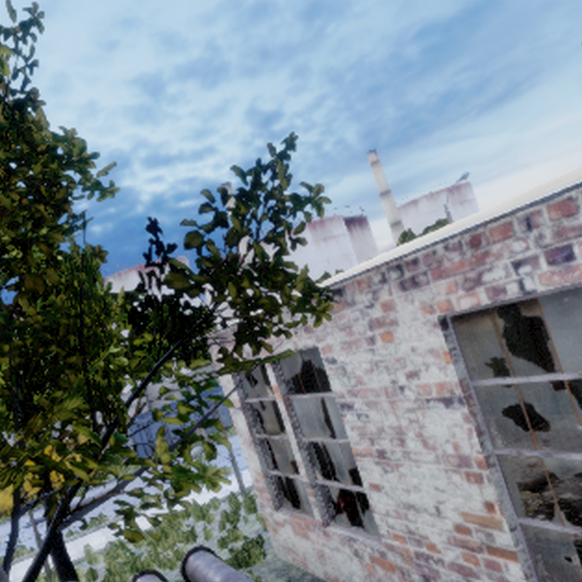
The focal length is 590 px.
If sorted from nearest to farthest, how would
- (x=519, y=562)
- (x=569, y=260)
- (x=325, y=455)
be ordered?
(x=569, y=260)
(x=519, y=562)
(x=325, y=455)

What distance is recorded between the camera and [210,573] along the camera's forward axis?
9222mm

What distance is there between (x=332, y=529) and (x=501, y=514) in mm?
4185

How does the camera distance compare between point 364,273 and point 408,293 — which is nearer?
point 408,293

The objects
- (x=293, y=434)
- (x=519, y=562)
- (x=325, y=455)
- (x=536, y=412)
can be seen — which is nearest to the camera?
(x=519, y=562)

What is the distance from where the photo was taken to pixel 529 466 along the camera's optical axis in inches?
544

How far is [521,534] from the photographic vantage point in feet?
21.9

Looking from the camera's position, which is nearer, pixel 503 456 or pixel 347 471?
pixel 503 456

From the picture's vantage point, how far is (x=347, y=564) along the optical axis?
9934 mm

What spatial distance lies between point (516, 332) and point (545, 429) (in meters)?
2.61

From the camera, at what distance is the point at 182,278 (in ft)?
16.5

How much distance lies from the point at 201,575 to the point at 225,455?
17095 millimetres

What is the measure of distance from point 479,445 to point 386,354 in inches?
61.2

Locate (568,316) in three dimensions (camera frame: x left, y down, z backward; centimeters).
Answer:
(-375, 40, -891)

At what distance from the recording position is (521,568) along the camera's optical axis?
662 cm

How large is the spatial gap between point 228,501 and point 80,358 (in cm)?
1356

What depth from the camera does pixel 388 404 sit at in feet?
25.9

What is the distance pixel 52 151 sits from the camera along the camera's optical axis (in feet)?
16.9

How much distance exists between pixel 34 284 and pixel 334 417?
30.4ft

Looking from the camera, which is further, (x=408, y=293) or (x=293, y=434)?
(x=293, y=434)

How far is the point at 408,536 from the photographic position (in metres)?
8.24

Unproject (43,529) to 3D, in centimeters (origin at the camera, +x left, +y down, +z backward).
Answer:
(971, 936, -2147)

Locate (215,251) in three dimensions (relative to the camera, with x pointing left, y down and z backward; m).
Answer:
(0.65, -0.31, -4.89)
